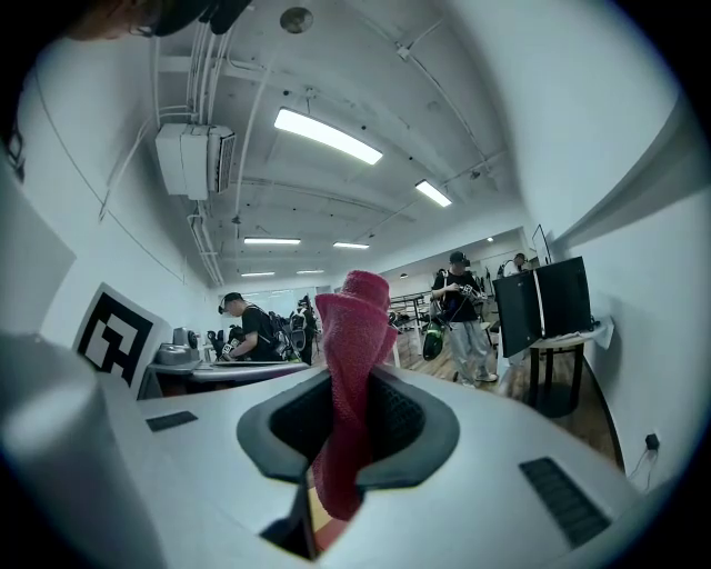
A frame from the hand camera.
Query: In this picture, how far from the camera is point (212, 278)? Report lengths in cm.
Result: around 408.7 cm
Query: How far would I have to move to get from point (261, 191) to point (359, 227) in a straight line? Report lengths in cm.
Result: around 296.8 cm
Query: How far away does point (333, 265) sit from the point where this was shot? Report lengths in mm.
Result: around 5960 mm
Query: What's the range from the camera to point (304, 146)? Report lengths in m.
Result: around 1.884 m
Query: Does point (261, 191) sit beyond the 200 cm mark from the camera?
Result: yes
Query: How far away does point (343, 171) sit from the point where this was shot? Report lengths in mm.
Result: around 2523 mm
